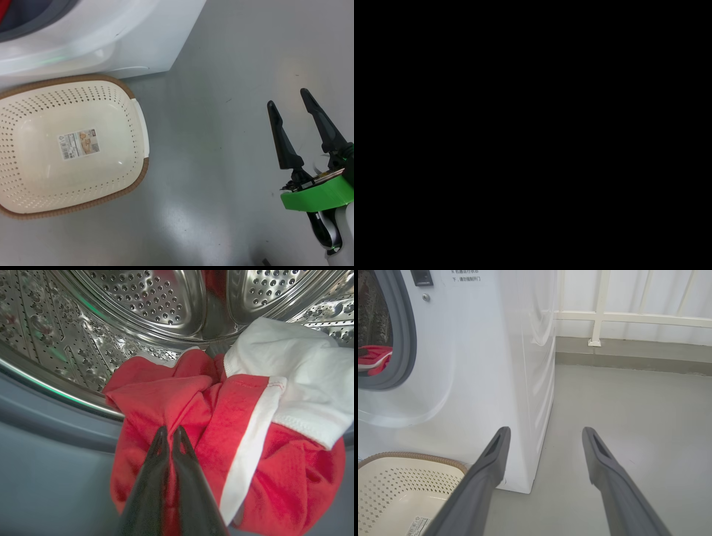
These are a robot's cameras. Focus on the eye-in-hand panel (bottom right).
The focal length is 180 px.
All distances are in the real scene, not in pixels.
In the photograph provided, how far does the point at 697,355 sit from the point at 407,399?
3.855 feet

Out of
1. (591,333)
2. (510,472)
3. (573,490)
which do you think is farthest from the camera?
(591,333)

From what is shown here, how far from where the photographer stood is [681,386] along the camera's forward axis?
0.755 metres

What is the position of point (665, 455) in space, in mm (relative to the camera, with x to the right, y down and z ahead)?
(378, 153, 504)

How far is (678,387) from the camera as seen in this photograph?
2.455ft

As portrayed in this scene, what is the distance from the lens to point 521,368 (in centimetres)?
23.7

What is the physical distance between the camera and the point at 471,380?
232 mm

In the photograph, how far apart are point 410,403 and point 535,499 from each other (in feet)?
1.125

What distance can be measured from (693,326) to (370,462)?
1283 mm

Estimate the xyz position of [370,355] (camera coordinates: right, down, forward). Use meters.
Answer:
(-0.316, -0.092, 0.340)

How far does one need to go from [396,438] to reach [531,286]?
15.36 inches

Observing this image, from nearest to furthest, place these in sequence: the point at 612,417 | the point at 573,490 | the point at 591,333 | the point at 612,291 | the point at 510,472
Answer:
1. the point at 510,472
2. the point at 573,490
3. the point at 612,417
4. the point at 612,291
5. the point at 591,333

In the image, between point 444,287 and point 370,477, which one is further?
point 370,477

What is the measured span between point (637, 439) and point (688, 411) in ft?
0.870

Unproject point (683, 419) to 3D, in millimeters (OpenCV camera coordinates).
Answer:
(524, 58, 609)

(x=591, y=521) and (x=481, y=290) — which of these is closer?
(x=481, y=290)

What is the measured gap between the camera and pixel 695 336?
91.7 centimetres

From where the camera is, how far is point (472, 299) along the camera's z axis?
0.169 meters

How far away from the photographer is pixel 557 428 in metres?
0.608

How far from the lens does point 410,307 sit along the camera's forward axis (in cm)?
20.9

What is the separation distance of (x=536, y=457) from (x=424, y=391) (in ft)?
0.903

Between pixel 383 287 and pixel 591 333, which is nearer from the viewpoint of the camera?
pixel 383 287

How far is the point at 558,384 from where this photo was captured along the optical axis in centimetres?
80.2
